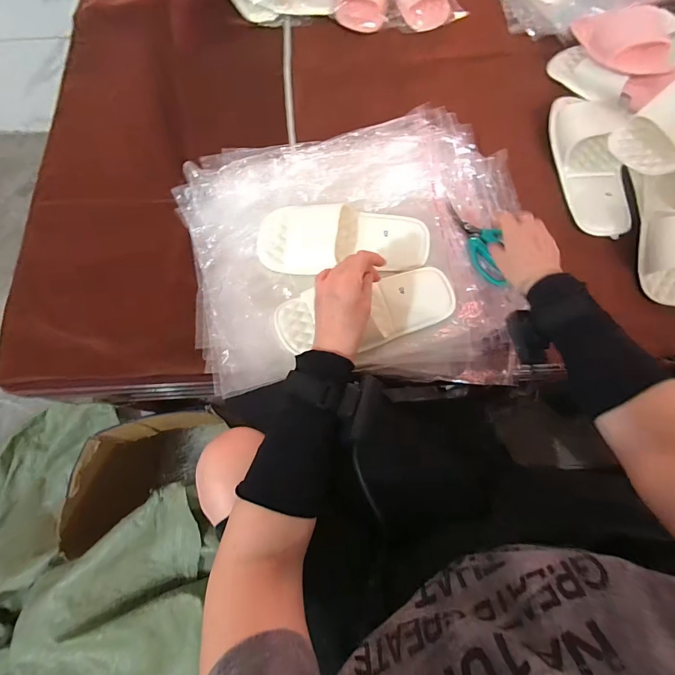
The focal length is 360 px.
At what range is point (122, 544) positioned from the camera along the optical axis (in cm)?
74.0

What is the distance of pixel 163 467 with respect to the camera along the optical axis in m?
1.105

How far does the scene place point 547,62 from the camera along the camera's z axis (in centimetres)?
68.6

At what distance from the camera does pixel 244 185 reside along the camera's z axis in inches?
21.39

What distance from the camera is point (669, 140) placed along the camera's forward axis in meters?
0.501

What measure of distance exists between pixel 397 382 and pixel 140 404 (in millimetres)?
583

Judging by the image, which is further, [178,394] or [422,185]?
[178,394]

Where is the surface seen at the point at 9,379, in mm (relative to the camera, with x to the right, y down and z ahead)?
(-500, 65, 554)

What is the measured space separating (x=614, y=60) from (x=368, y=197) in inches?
18.54

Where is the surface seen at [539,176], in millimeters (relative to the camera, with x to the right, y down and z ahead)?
(342, -272, 615)

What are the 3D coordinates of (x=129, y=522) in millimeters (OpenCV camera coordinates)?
(-427, 381, 748)

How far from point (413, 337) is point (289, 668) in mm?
372

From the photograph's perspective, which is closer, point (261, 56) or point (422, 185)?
point (422, 185)

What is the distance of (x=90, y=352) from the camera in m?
0.674

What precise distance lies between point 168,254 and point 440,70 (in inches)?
26.20

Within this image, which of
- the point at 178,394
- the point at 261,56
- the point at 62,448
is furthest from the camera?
the point at 62,448

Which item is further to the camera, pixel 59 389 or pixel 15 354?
pixel 59 389

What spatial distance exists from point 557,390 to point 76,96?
95.5cm

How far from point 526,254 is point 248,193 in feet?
1.301

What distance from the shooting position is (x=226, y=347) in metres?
0.487

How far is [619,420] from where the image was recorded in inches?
13.87

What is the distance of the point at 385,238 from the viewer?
0.546 m

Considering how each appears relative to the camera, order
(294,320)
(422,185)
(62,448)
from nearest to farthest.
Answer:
(294,320), (422,185), (62,448)
